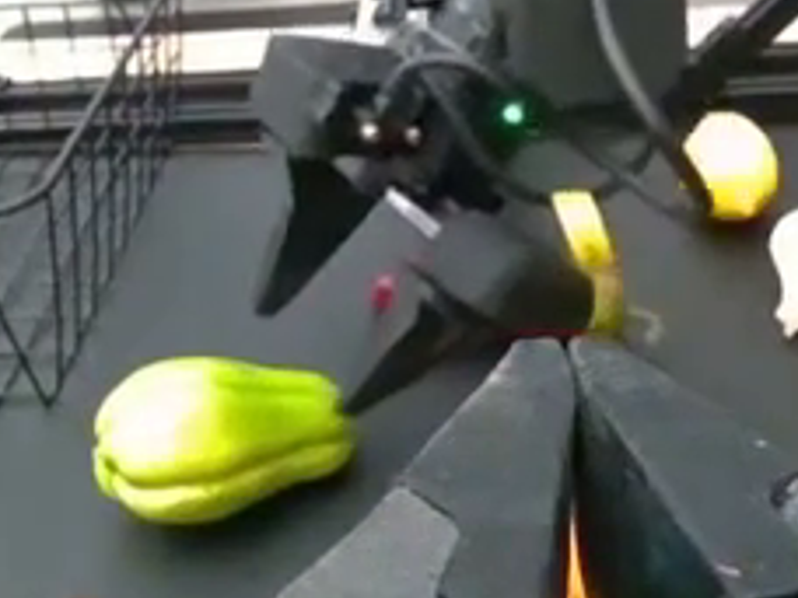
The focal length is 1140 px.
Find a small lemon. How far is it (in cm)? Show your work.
Pixel: (729, 152)
Edges: (714, 114), (756, 214)
Size in pixels = sqrt((756 - 714)^2 + (214 - 114)^2) = 108 px
Physical size ≈ 6.0 cm
Distance = focal length * physical size / size in pixels = 1140 * 6.0 / 108 = 63.3 cm
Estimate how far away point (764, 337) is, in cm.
53.7
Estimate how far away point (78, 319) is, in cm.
57.2
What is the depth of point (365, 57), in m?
0.414
